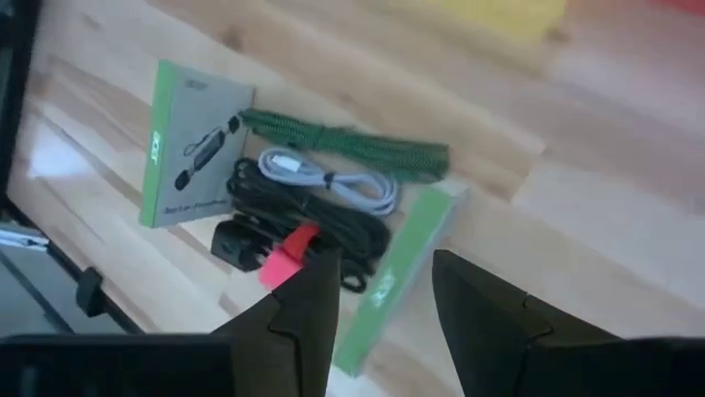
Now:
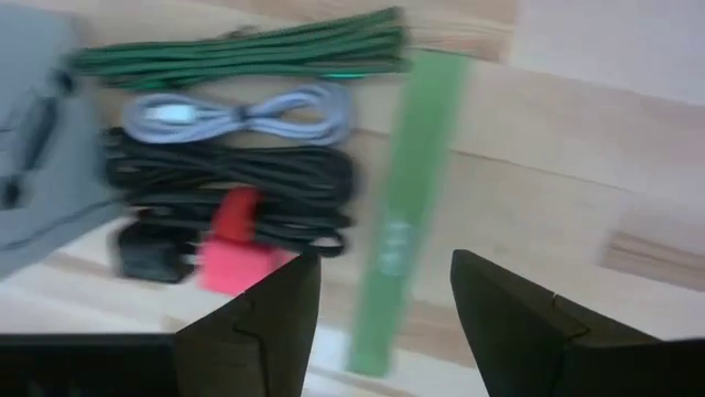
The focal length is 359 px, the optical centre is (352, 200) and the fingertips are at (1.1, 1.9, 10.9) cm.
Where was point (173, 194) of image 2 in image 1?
[265, 212]
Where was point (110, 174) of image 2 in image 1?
[233, 186]
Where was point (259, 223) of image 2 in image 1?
[312, 250]
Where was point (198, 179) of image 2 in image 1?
[285, 208]
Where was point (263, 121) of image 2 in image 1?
[340, 186]
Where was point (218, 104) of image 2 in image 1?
[317, 166]
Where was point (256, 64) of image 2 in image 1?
[347, 151]
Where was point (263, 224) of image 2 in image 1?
[315, 252]
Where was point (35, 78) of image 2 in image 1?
[225, 121]
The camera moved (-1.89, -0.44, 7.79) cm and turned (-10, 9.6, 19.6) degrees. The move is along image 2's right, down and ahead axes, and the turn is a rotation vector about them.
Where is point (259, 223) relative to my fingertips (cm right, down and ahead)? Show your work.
Match in image 1: (312, 250)
Lens distortion: small
Corrected for the turn = (312, 250) rotated by (10, -9.6, -19.6) degrees = (260, 210)
Parallax in y = 210 - 223 = -13 px
Pixels from centre = 210 - 200 = 10 px
Depth = (focal length * move down - pixels from centre * move ahead) / parallax = (359 * (-0.44) - 10 * 7.79) / (-13) = (-157.96 - 77.9) / (-13) = -235.86 / (-13) = 18.1 cm
Right of the camera = (x - centre x) * depth / focal length = (259 - 352) * 18.1 / 359 = -4.7 cm
Down from the camera = (y - centre y) * depth / focal length = (223 - 200) * 18.1 / 359 = 1.2 cm
Offset = (right, down, depth) - fingertips = (-4.7, 1.2, 18.1) - (1.1, 1.9, 10.9) = (-5.8, -0.7, 7.2) cm
Would the fingertips close on that exact spot? no
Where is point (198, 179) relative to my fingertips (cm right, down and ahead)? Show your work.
Match in image 1: (285, 208)
Lens distortion: small
Corrected for the turn = (285, 208) rotated by (10, -9.6, -19.6) degrees = (217, 179)
Parallax in x = 217 - 198 = 19 px
Pixels from centre = 217 - 352 = -135 px
Depth = (focal length * move right - pixels from centre * move ahead) / parallax = (359 * (-1.89) - (-135) * 7.79) / 19 = (-678.51 - (-1051.65)) / 19 = 373.14 / 19 = 19.6 cm
Right of the camera = (x - centre x) * depth / focal length = (198 - 352) * 19.6 / 359 = -8.4 cm
Down from the camera = (y - centre y) * depth / focal length = (179 - 200) * 19.6 / 359 = -1.1 cm
Offset = (right, down, depth) - fingertips = (-8.4, -1.1, 19.6) - (1.1, 1.9, 10.9) = (-9.5, -3.0, 8.7) cm
Would the fingertips close on that exact spot? no
